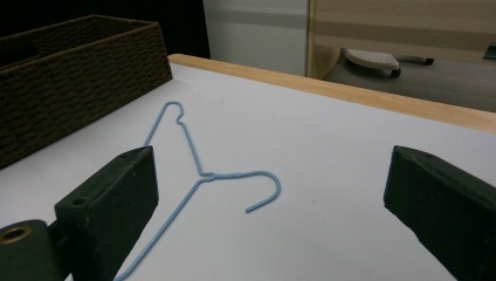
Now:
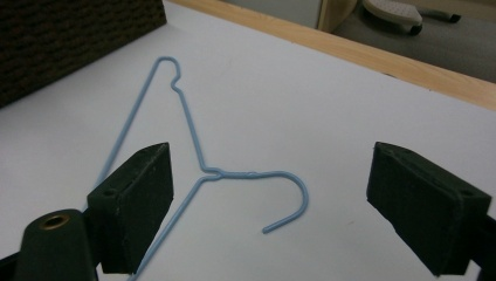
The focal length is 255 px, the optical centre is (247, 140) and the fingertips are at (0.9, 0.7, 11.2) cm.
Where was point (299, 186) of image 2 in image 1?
[274, 180]
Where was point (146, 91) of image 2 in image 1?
[157, 126]
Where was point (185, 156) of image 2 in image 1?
[187, 167]
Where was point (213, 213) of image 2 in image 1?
[208, 203]
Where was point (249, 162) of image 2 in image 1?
[236, 166]
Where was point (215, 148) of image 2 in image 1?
[211, 159]
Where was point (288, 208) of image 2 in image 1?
[265, 194]
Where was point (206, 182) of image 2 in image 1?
[203, 182]
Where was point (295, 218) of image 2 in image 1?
[271, 200]
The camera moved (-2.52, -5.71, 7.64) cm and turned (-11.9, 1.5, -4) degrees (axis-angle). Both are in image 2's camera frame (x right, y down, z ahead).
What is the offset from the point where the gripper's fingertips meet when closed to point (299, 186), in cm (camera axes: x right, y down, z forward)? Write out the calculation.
Match in image 1: (274, 180)
Lens distortion: small
Without the rotation = (274, 180) rotated by (11.9, -1.5, 4) degrees = (266, 128)
Disparity in y = 128 − 186 = -58 px
Pixels from centre = 128 − 140 = -12 px
Depth = (focal length × move down − pixels from centre × move ahead) ÷ disparity = (255 × (-5.71) − (-12) × 7.64) ÷ (-58) = (-1456.05 − (-91.68)) ÷ (-58) = -1364.37 ÷ (-58) = 23.5 cm
Right of the camera = (x − centre x) × depth ÷ focal length = (299 − 247) × 23.5 ÷ 255 = 4.8 cm
Down from the camera = (y − centre y) × depth ÷ focal length = (186 − 140) × 23.5 ÷ 255 = 4.2 cm
From the fingertips = (right, down, depth) − fingertips = (4.8, 4.2, 23.5) − (0.9, 0.7, 11.2) = (3.9, 3.5, 12.3) cm
If I closed now, would that point be between the fingertips? no
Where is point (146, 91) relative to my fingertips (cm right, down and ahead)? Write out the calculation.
Match in image 1: (157, 126)
Lens distortion: small
Without the rotation = (157, 126) rotated by (11.9, -1.5, 4) degrees = (149, 64)
Disparity in y = 64 − 91 = -27 px
Pixels from centre = 64 − 140 = -76 px
Depth = (focal length × move down − pixels from centre × move ahead) ÷ disparity = (255 × (-5.71) − (-76) × 7.64) ÷ (-27) = (-1456.05 − (-580.64)) ÷ (-27) = -875.41 ÷ (-27) = 32.4 cm
Right of the camera = (x − centre x) × depth ÷ focal length = (146 − 247) × 32.4 ÷ 255 = -12.8 cm
Down from the camera = (y − centre y) × depth ÷ focal length = (91 − 140) × 32.4 ÷ 255 = -6.2 cm
From the fingertips = (right, down, depth) − fingertips = (-12.8, -6.2, 32.4) − (0.9, 0.7, 11.2) = (-13.7, -6.9, 21.2) cm
If I closed now, would that point be between the fingertips? no
